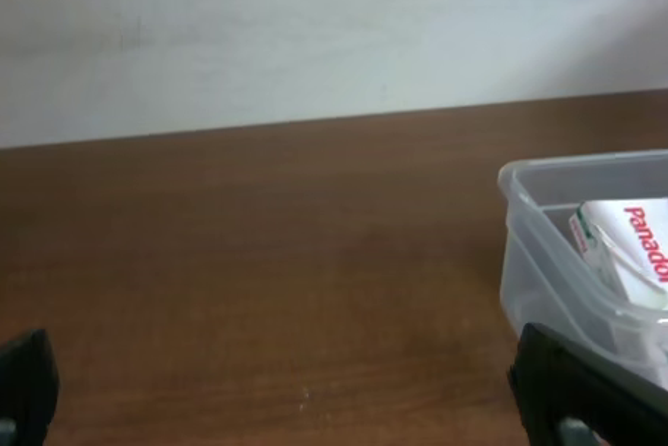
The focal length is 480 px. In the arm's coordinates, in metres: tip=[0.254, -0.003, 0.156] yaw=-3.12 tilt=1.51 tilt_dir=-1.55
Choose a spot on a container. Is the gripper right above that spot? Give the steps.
Container: at (556, 294)
Going straight down, the gripper lands: below the image
Gap right in the image ~ 0.126 m
Gap up in the image ~ 0.109 m
Image right, in the arm's axes = (cos(yaw), sin(yaw)) = (cos(-3.12), sin(-3.12)) = (-1.000, -0.022)
Image up, in the arm's axes = (-sin(yaw), cos(yaw)) = (0.022, -1.000)
Move = gap right * image right + gap up * image up = 0.126 * (-1.000, -0.022) + 0.109 * (0.022, -1.000) = (-0.124, -0.112) m
Goal = tip + move = (0.254, -0.003) + (-0.124, -0.112) = (0.130, -0.115) m
Distance to move = sqrt((-0.124)**2 + (-0.112)**2) = 0.167 m
Lined up (within 0.02 m)? 0.167 >= 0.02, so no
